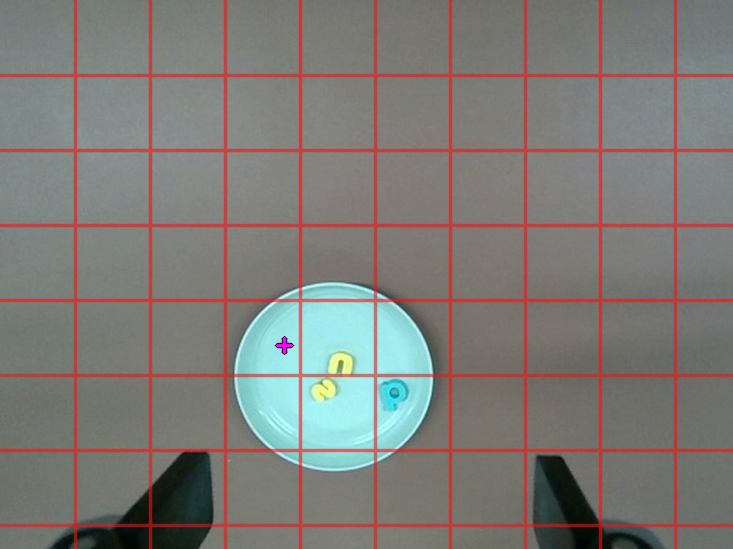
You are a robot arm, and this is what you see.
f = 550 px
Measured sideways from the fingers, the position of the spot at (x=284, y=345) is 0.118 meters left.
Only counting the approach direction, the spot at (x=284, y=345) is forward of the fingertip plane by 0.395 meters.
